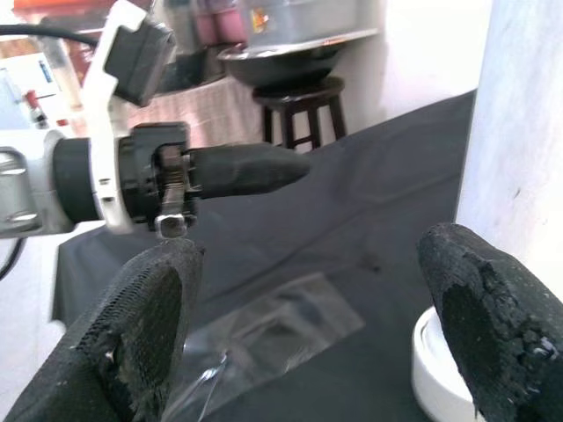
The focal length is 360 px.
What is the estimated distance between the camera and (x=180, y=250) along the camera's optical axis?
0.08m

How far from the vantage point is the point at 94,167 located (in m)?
0.17

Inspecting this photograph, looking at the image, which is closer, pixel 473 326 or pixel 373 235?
pixel 473 326

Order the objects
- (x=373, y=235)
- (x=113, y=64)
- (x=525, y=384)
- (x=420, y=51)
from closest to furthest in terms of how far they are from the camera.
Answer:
(x=525, y=384) → (x=113, y=64) → (x=373, y=235) → (x=420, y=51)

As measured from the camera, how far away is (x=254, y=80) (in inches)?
34.93

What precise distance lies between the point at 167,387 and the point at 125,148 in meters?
0.14

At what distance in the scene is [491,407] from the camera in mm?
69

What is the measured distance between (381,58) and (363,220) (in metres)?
0.63

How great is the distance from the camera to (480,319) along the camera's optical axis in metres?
0.07

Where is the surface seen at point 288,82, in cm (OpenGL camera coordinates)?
(1.1, 31.3, -87.8)

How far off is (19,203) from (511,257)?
0.21 metres

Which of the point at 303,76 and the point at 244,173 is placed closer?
the point at 244,173

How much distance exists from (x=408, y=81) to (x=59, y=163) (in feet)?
2.69

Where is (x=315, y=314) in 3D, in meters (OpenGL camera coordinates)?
(0.026, -0.087, -0.291)

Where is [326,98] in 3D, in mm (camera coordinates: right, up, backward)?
(108, 277, -886)

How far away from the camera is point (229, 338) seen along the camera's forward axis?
0.919 feet

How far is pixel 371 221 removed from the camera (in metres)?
0.38

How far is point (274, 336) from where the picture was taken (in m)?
0.28

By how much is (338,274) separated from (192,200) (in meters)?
0.17

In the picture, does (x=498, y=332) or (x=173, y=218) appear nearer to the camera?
(x=498, y=332)

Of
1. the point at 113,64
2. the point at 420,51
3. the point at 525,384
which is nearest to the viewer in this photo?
the point at 525,384

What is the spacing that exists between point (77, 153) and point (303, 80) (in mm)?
770

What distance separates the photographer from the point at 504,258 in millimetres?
70
